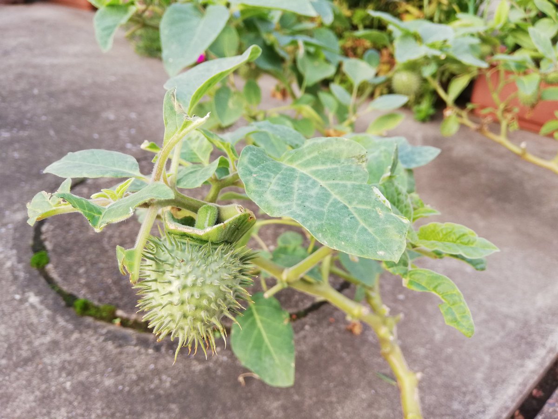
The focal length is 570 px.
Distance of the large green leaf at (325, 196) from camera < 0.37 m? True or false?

True.

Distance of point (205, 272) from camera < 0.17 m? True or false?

False.

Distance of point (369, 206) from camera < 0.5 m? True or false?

True.

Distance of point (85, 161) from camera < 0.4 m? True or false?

True.

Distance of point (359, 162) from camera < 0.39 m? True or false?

True.

